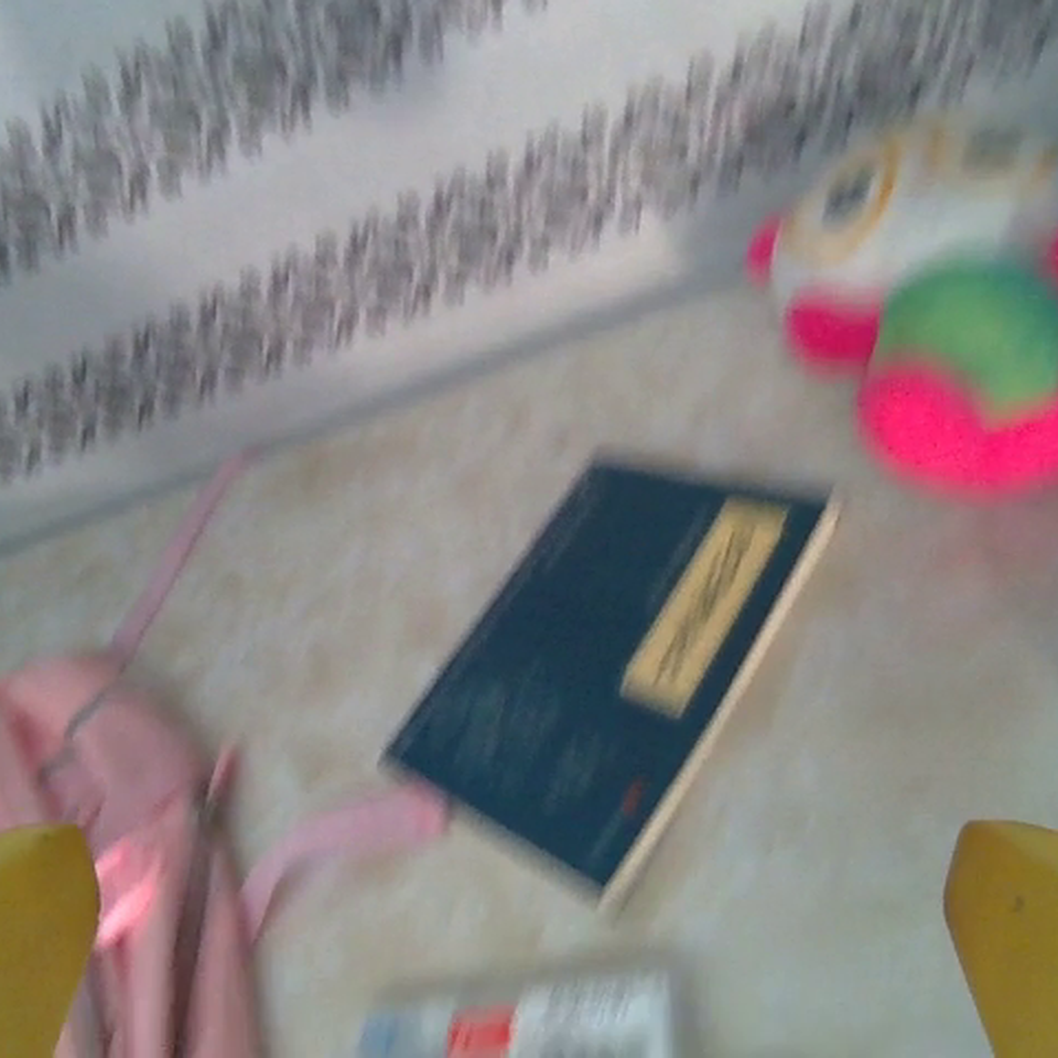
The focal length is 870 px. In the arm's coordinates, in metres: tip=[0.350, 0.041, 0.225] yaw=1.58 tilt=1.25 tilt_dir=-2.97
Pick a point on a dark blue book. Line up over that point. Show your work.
Dark blue book: at (618, 651)
Spot straight below the gripper: below the image
Offset right in the image ≈ -0.053 m
Offset up in the image ≈ 0.177 m
Image right, in the arm's axes = (cos(yaw), sin(yaw)) = (cos(1.58), sin(1.58)) = (-0.009, 1.000)
Image up, in the arm's axes = (-sin(yaw), cos(yaw)) = (-1.000, -0.009)
Move = offset right × image right + offset up × image up = -0.053 × (-0.009, 1.000) + 0.177 × (-1.000, -0.009) = (-0.177, -0.055) m
New position = tip + move = (0.350, 0.041) + (-0.177, -0.055) = (0.173, -0.014) m
Length of the move = √((-0.177)² + (-0.055)²) = 0.185 m
Already lined up (within 0.02 m)? 0.185 ≥ 0.02, so no
